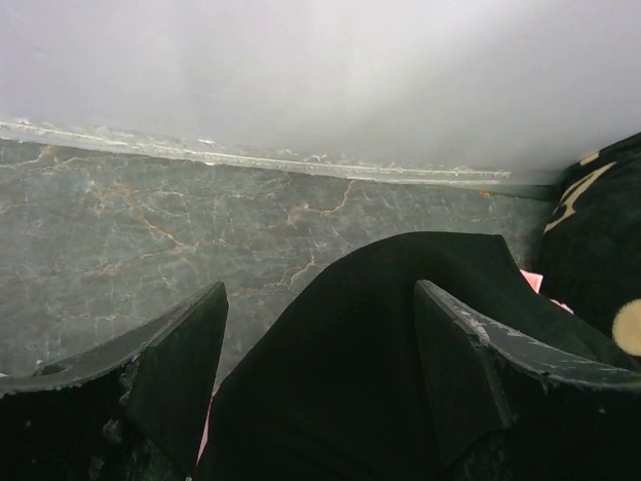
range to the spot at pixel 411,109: 39.1 cm.
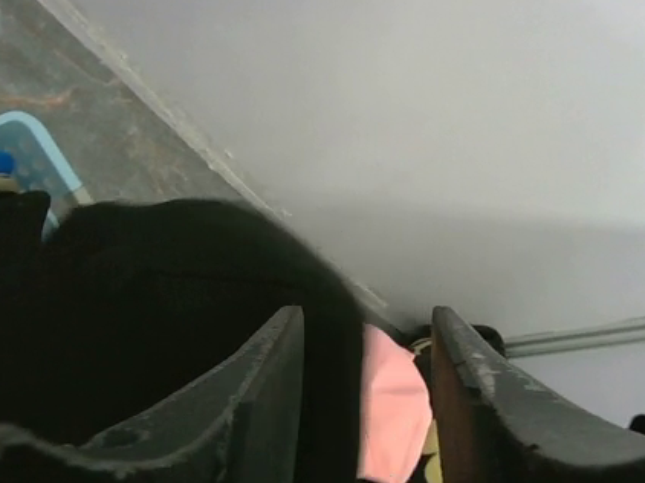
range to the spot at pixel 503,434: 7.1 cm.
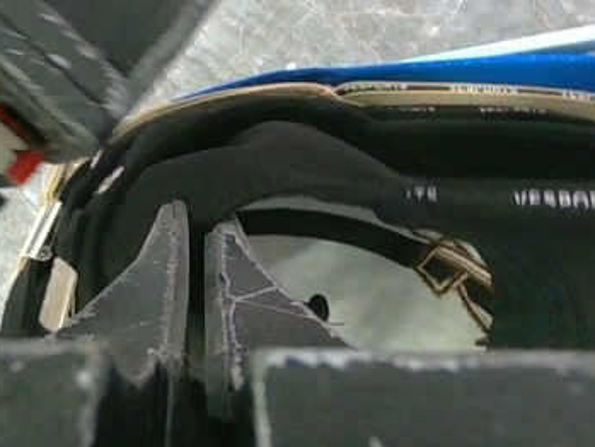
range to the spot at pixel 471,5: 36.7 cm.
